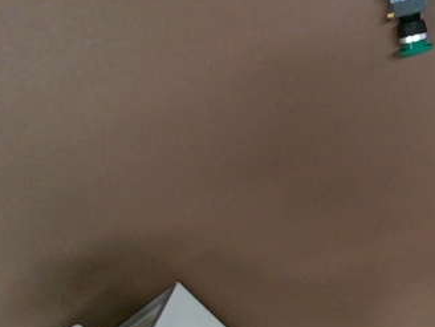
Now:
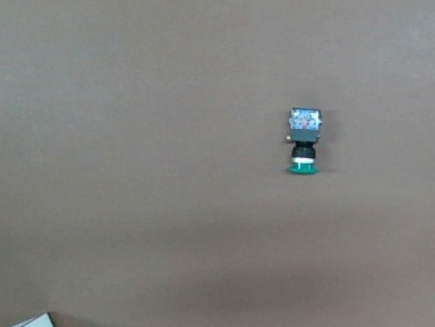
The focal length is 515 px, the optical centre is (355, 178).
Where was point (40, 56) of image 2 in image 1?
[61, 5]
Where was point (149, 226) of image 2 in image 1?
[255, 164]
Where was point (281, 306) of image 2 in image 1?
[422, 205]
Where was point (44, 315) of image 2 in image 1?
[178, 284]
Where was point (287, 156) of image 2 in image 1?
[390, 38]
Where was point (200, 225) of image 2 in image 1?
[311, 146]
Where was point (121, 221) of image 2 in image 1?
[222, 167]
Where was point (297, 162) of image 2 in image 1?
[408, 42]
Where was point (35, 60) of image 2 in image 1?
[57, 12]
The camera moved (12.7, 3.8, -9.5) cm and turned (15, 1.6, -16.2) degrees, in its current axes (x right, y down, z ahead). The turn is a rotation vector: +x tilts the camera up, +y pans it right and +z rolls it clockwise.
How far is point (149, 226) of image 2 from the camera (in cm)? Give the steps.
In image 1: (255, 164)
Lens distortion: small
With the camera's turn undone = (255, 164) rotated by (-15, -1.6, 16.2) degrees = (227, 269)
Parallax in x = 227 - 149 = 78 px
Pixels from centre = 227 - 355 = -128 px
Depth = (focal length × move right - pixels from centre × move ahead) / parallax = (515 × 12.7 - (-128) × (-9.5)) / 78 = (6540.5 - 1216) / 78 = 5324.5 / 78 = 68.3 cm
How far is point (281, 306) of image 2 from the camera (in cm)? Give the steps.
In image 1: (422, 205)
Lens distortion: small
With the camera's turn undone = (422, 205) rotated by (-15, -1.6, 16.2) degrees = (380, 360)
Parallax in x = 380 - 281 = 99 px
Pixels from centre = 380 - 355 = 25 px
Depth = (focal length × move right - pixels from centre × move ahead) / parallax = (515 × 12.7 - 25 × (-9.5)) / 99 = (6540.5 - (-237.5)) / 99 = 6778 / 99 = 68.5 cm
